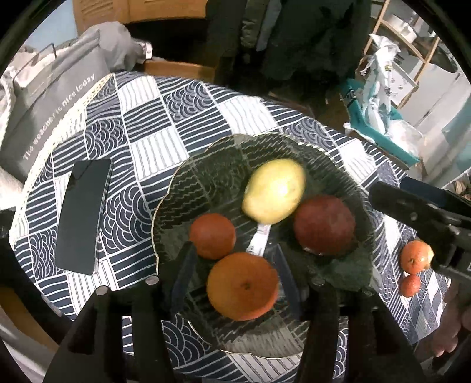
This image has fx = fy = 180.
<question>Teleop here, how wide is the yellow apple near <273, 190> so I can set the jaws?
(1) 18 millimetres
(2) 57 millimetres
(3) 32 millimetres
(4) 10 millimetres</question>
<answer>2</answer>
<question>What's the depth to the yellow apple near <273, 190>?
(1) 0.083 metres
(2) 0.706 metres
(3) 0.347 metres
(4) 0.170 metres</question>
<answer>4</answer>
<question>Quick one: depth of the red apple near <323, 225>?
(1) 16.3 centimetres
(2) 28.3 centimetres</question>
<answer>1</answer>
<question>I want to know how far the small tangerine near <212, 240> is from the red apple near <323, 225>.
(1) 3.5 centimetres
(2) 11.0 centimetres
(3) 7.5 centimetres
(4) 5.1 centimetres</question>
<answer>2</answer>
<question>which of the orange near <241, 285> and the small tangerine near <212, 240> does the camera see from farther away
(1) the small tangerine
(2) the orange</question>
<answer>1</answer>
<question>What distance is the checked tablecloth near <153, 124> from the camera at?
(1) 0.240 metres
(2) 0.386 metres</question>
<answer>1</answer>
